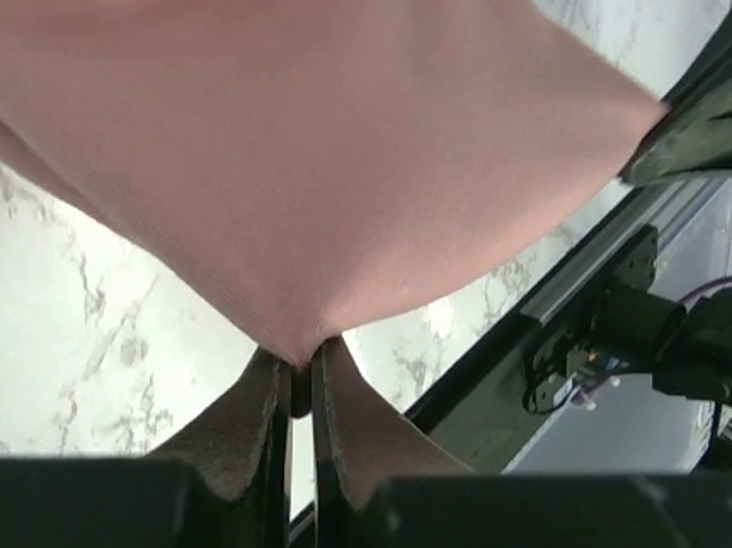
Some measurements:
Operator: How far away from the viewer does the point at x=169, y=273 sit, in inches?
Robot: 10.9
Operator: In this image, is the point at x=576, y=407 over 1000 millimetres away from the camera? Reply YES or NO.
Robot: NO
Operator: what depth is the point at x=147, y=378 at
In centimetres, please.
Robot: 28.5
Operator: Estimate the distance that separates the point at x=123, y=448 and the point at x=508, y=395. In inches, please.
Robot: 12.9
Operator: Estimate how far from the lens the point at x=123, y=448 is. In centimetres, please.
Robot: 28.8
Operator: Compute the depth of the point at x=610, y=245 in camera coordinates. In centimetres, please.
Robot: 57.5
